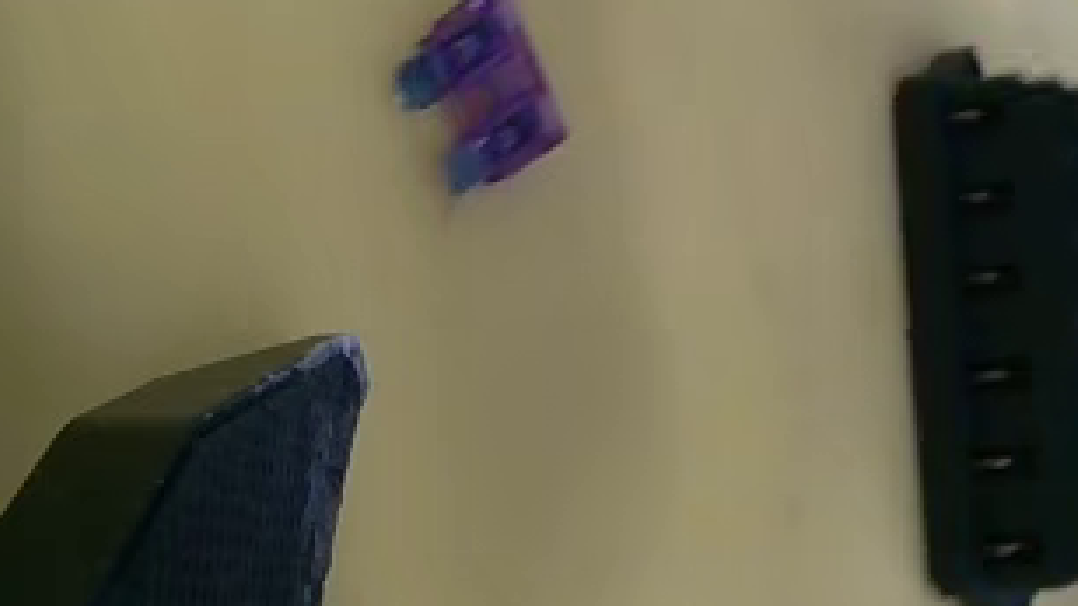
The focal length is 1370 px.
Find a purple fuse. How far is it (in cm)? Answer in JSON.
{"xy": [474, 64], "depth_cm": 14.0}
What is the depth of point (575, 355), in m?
0.157
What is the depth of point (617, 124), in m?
0.170
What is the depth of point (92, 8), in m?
0.105
